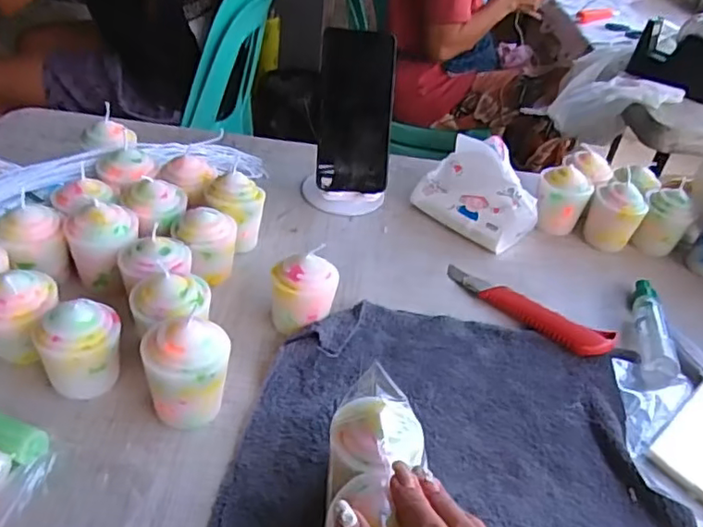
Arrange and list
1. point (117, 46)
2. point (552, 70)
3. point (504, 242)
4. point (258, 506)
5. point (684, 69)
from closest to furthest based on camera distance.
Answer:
point (258, 506) → point (504, 242) → point (684, 69) → point (117, 46) → point (552, 70)

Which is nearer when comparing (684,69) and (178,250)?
(178,250)

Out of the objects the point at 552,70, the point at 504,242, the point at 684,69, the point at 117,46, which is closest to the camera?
the point at 504,242

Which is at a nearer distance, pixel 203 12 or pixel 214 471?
pixel 214 471

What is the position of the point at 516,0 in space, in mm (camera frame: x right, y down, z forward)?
(391, -622, 1420)

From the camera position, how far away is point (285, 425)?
439 mm

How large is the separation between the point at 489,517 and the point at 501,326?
0.196 metres

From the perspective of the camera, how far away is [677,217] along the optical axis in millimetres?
663

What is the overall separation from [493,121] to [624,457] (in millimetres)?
1210

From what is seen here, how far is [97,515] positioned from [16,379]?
139 millimetres

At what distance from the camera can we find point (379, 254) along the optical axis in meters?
0.633

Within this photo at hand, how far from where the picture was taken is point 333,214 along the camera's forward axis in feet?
2.239

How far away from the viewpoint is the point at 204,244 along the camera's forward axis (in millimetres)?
526

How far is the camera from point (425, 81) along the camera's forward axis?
147.8 centimetres

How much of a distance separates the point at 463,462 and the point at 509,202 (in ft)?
0.993

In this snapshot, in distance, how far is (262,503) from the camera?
0.390 metres

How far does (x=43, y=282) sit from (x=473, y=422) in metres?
0.343

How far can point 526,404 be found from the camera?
1.595ft

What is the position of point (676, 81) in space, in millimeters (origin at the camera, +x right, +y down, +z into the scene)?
(613, -343, 1131)

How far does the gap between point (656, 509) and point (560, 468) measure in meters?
0.066

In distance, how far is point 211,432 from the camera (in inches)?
17.10

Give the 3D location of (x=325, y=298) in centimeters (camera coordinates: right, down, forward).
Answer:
(-2.2, 2.9, 50.6)

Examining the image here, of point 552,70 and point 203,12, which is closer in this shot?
point 203,12
